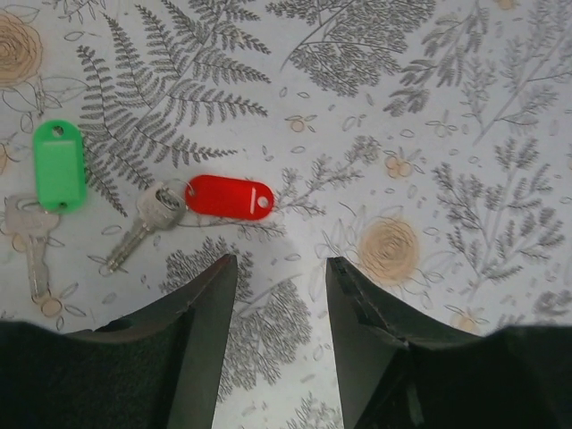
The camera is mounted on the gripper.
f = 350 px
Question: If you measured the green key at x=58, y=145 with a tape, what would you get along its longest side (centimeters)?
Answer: 4.8cm

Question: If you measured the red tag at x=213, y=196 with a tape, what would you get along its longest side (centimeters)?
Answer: 4.8cm

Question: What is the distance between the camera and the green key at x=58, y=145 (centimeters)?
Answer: 17.6cm

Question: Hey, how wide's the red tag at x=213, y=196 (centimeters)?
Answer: 2.1cm

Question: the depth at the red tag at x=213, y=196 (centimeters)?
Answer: 18.9cm

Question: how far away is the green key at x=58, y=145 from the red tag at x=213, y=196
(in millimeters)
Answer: 82mm

